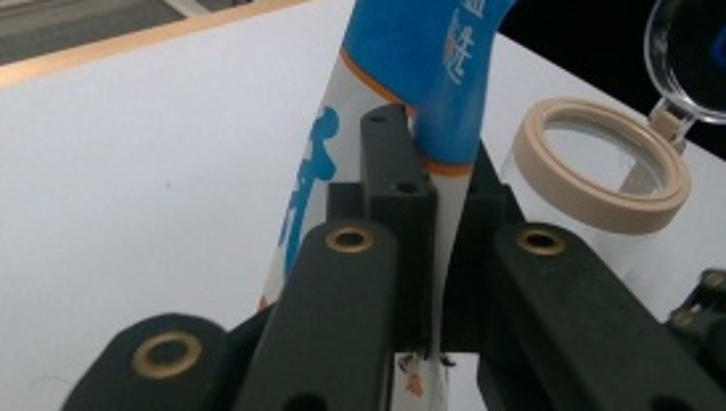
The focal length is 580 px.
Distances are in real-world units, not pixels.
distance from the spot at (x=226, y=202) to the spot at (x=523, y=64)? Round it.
~31 centimetres
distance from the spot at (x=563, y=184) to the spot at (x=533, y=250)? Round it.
~18 centimetres
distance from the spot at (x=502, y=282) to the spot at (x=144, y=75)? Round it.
~37 centimetres
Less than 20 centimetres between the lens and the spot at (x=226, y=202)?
No
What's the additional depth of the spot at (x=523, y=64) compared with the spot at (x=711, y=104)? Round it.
~24 centimetres
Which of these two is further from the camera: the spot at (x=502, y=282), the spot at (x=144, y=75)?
The spot at (x=144, y=75)
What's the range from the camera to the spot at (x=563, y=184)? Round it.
~24 centimetres
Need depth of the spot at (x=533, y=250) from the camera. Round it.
~8 centimetres
